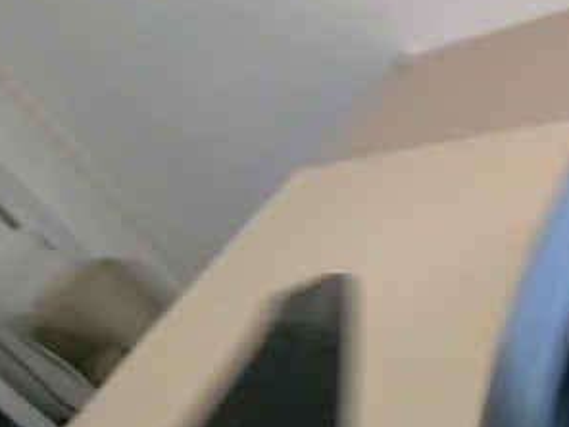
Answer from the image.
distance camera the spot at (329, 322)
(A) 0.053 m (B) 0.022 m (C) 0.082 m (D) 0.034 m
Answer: C
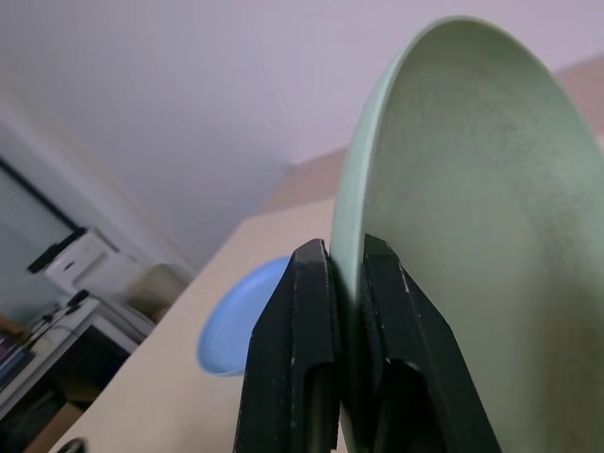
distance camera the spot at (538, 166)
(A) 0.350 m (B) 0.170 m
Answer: B
